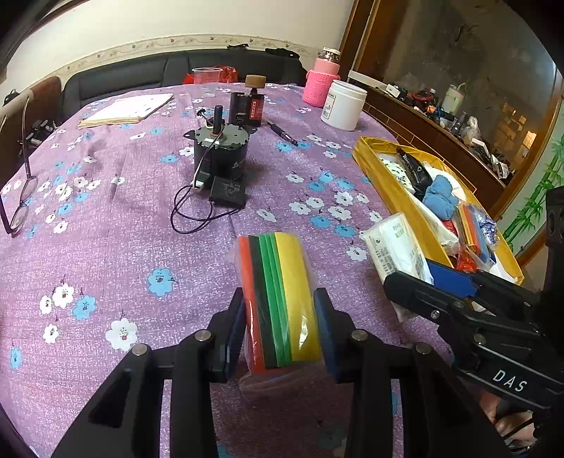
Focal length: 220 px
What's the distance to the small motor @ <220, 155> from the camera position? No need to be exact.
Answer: 0.19 meters.
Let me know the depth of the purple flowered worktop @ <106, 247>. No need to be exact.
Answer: 0.14 meters.
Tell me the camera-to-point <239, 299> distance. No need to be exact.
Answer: 0.11 meters.
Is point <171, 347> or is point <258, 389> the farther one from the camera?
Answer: Point <258, 389>.
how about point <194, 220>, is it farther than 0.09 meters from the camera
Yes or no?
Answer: Yes.
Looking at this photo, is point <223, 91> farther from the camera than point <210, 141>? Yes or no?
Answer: Yes.
